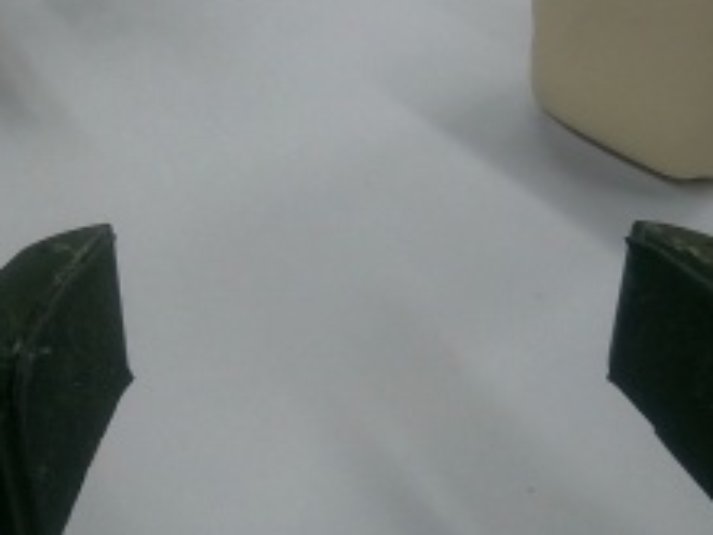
Between the spot at <559, 137> and the spot at <594, 403>, the one that lies farther from the camera is the spot at <559, 137>.
Going straight from the spot at <578, 53> to the spot at <559, 137> covers 3.6 cm.
Along the camera's viewing axis, the spot at <17, 98> is 31.9 cm out.
Seen from the camera, the spot at <578, 53> lies at a depth of 22.4 cm.
From the viewpoint of this photo, the spot at <102, 462> is 19.4 cm away.
Seen from the camera, of the spot at <205, 484> and the spot at <542, 4> the further one is the spot at <542, 4>.
The straight-line distance between the spot at <102, 462> and the spot at <17, 98> is 20.1 cm.
